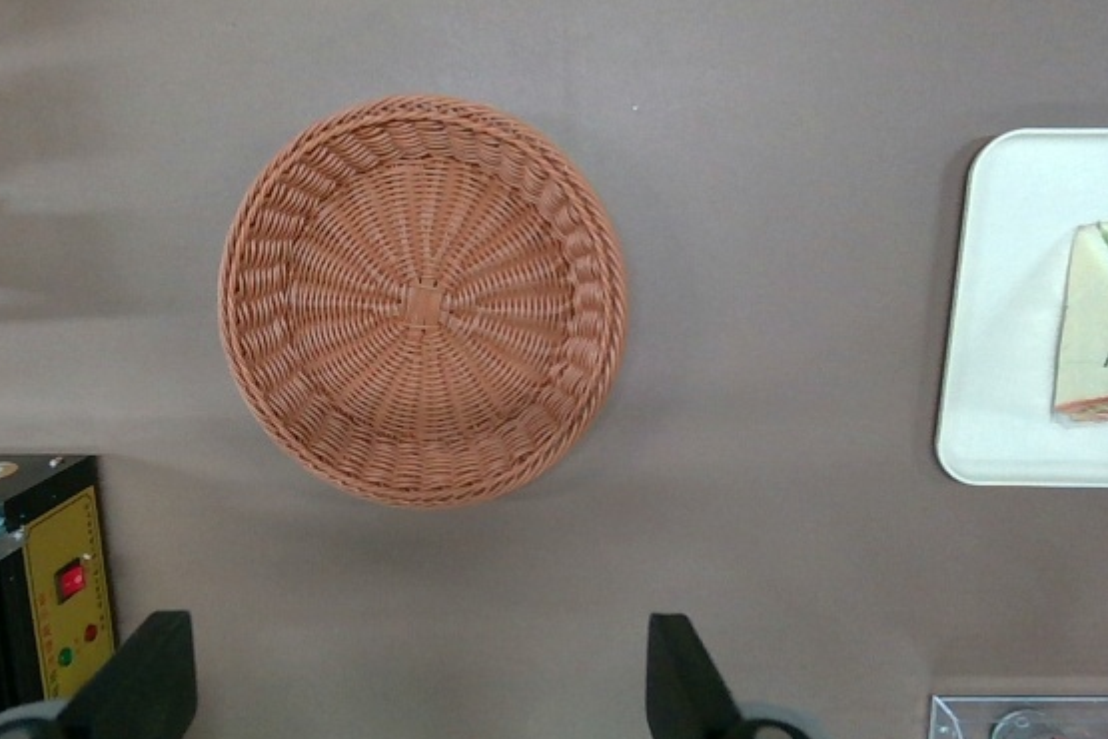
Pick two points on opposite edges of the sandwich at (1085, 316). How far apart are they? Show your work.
Actual span ≈ 14.8 cm
Edges: (1085, 226), (1085, 422)
Apparent span = 422 - 226 = 196 px
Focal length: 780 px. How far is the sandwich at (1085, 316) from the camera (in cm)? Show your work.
Depth = focal length * actual span / apparent span = 780 * 14.8 / 196 = 58.9 cm
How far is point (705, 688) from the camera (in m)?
0.118
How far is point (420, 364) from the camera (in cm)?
60.0
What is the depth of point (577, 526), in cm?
63.1
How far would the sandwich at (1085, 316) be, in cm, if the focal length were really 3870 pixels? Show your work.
Depth = focal length * actual span / apparent span = 3870 * 14.8 / 196 = 292.2 cm
